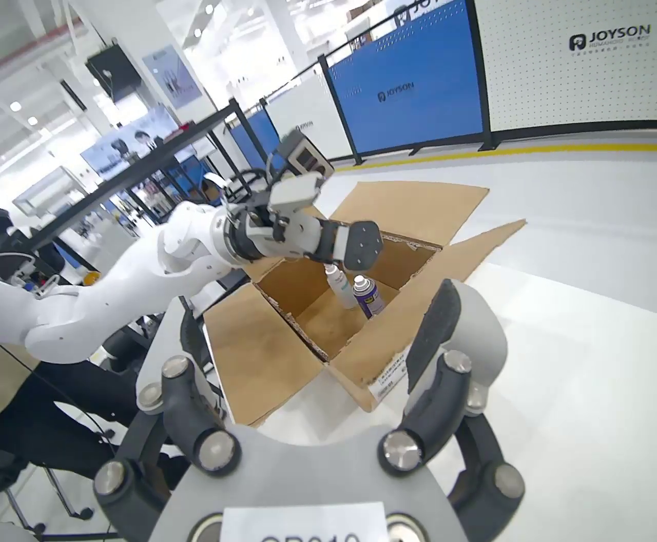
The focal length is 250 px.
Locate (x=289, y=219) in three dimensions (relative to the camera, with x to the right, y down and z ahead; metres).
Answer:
(-0.034, -0.052, 0.247)

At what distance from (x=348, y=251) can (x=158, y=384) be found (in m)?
0.22

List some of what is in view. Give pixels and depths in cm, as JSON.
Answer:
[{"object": "spray can", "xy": [367, 297], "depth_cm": 45.8}, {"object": "white bottle", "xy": [341, 285], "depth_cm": 51.9}]

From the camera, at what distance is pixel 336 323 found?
543 millimetres

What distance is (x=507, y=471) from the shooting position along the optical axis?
65 mm

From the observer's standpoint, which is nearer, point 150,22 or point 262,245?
point 262,245

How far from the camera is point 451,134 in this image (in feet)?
7.32

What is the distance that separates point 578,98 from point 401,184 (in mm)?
2045

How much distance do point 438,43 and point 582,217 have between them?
171.4 cm

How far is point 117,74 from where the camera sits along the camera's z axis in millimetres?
2632

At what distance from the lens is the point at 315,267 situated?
2.041 feet

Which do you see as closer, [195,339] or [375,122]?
[195,339]

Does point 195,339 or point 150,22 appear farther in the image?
point 150,22

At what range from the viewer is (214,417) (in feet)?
0.23

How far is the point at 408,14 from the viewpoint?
1.80 m

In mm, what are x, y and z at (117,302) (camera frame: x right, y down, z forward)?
(-288, 40, 342)

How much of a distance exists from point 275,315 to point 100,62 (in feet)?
13.38

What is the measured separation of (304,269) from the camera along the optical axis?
1.985 ft
